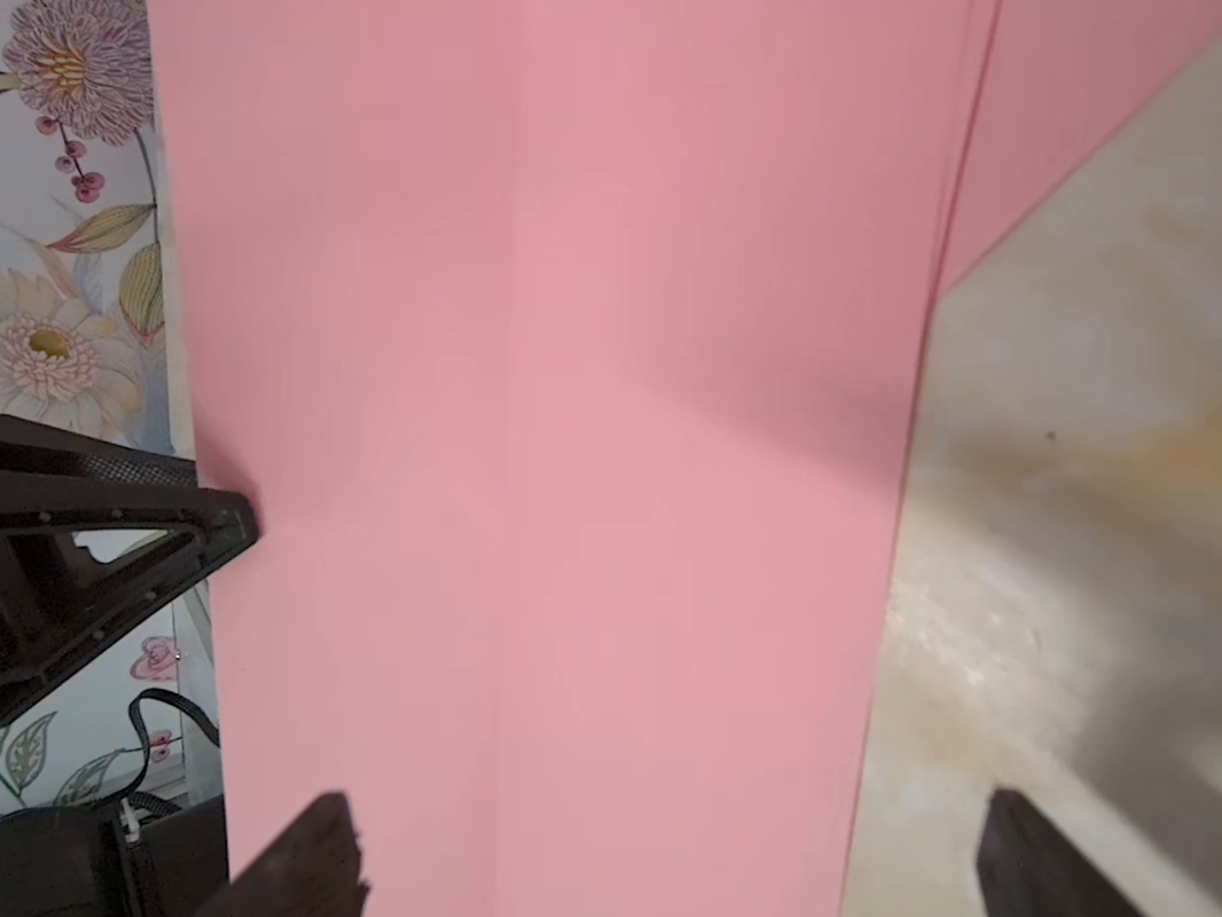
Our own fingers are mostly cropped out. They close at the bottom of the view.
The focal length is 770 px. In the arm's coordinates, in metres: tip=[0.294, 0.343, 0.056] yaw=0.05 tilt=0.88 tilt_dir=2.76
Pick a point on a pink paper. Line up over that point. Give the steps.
Pink paper: at (565, 165)
Going straight down, the gripper lands at: (873, 723)
Gap right in the picture ≈ -0.074 m
Gap up in the picture ≈ 0.089 m
Picture right, in the arm's axes = (cos(yaw), sin(yaw)) = (cos(0.05), sin(0.05)) = (0.999, 0.050)
Picture up, in the arm's axes = (-sin(yaw), cos(yaw)) = (-0.050, 0.999)
Move = gap right × picture right + gap up × picture up = -0.074 × (0.999, 0.050) + 0.089 × (-0.050, 0.999) = (-0.078, 0.085) m
New position = tip + move = (0.294, 0.343) + (-0.078, 0.085) = (0.216, 0.428) m
Length of the move = √((-0.078)² + 0.085²) = 0.115 m
Already lined up (within 0.02 m)? 0.115 ≥ 0.02, so no
